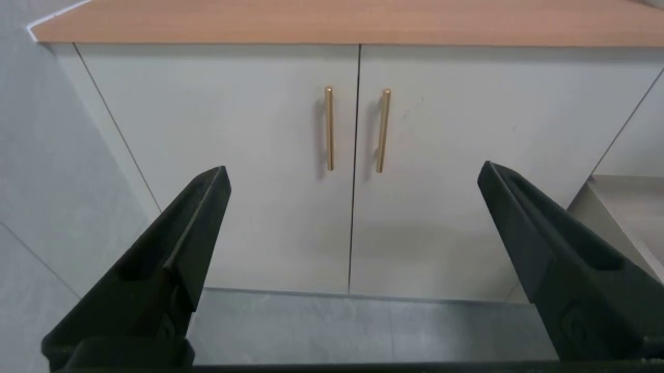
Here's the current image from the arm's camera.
**Could you estimate how far the spot at <113, 171> is from the camera?**
I'd estimate 615mm.

**Could you estimate how far the spot at <58, 295> is from the camera?**
Roughly 514mm from the viewpoint.

**Say which is more distant from the camera: the spot at <612, 102> or the spot at <598, 207>.**
The farther one is the spot at <598, 207>.

**Tell me how far into the scene the spot at <304, 162> sits, measured from the camera.**
585mm from the camera.

**What's the distance to the spot at <335, 139> from the camera position?**
547mm or so.

**How far from the camera would you say the spot at <357, 145> is?**
The spot at <357, 145> sits about 554mm away.

